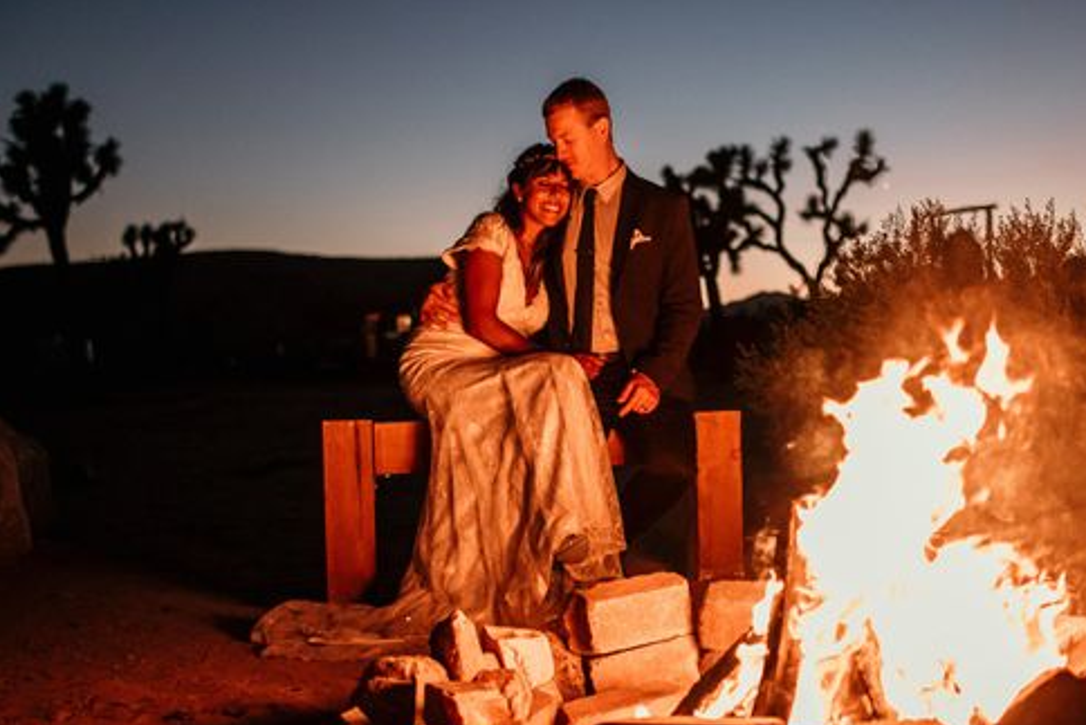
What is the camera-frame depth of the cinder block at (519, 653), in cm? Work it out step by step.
Opposite edges: (483, 627), (555, 683)
Real span parallel to the image plane ≈ 34.8 cm
Span in pixels = √((555 - 483)² + (683 - 627)²) = 91 px
Focal length ≈ 1250 px
Depth = focal length · real span / span in pixels = 1250 · 34.8 / 91 = 478.0 cm
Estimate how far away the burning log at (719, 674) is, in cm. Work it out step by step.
Opposite edges: (751, 633), (681, 715)
Real span parallel to the image plane ≈ 37.8 cm
Span in pixels = √((751 - 681)² + (715 - 633)²) = 108 px
Depth = focal length · real span / span in pixels = 1250 · 37.8 / 108 = 437.5 cm
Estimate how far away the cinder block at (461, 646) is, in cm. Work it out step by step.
Opposite edges: (443, 618), (483, 676)
Real span parallel to the image plane ≈ 25.6 cm
Span in pixels = √((483 - 443)² + (676 - 618)²) = 70 px
Depth = focal length · real span / span in pixels = 1250 · 25.6 / 70 = 457.1 cm
